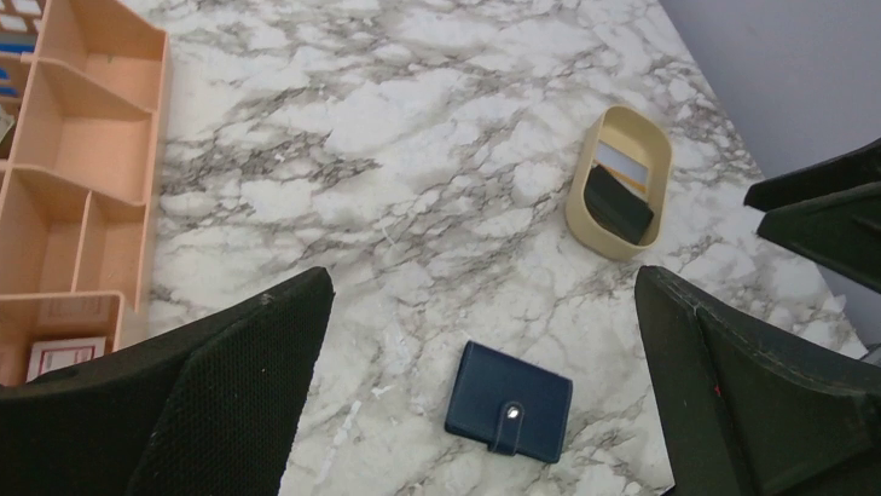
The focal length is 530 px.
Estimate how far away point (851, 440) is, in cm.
5.9
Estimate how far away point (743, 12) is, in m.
0.780
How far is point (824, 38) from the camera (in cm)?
69.5
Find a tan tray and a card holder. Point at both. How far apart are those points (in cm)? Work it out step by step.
Tan tray: pixel (79, 144), depth ≈ 37.6 cm
Card holder: pixel (509, 405), depth ≈ 43.4 cm
Difference in the image plane ≈ 37.6 cm
Depth difference = 43.4 - 37.6 = 5.8 cm
Straight-line distance = √(difference in the image plane² + depth difference²) = √(37.6² + 5.8²) = 38.0 cm
